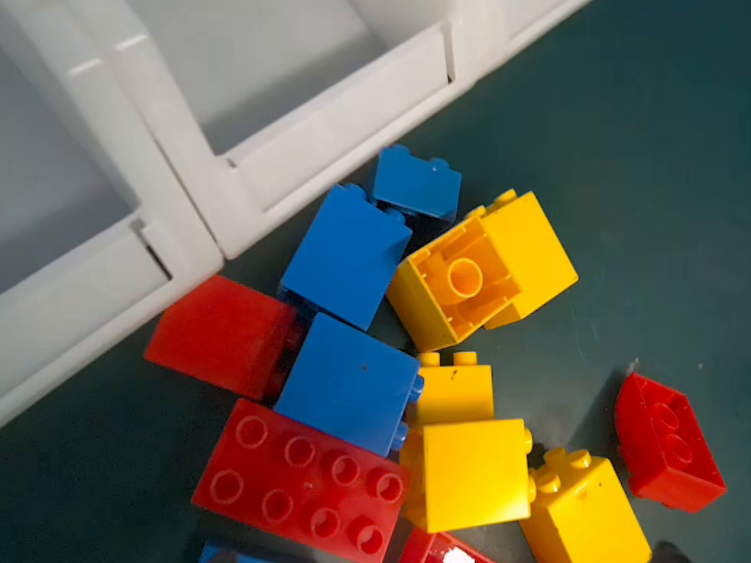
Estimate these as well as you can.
If a strip of tape covers one side edge of the picture far enough to hide the blue brick at column 354, row 383 but not the yellow brick at column 583, row 529, which edge is it on: left or right?
left

Does nudging the blue lego at column 348, row 256 toward the right edge of the picture mean closing in on the yellow brick at column 583, row 529 sideways?
yes

With y pointing up, when moving the mouse from the blue brick at column 354, row 383 to the blue lego at column 348, row 256, is the vertical offset negative or positive?
positive

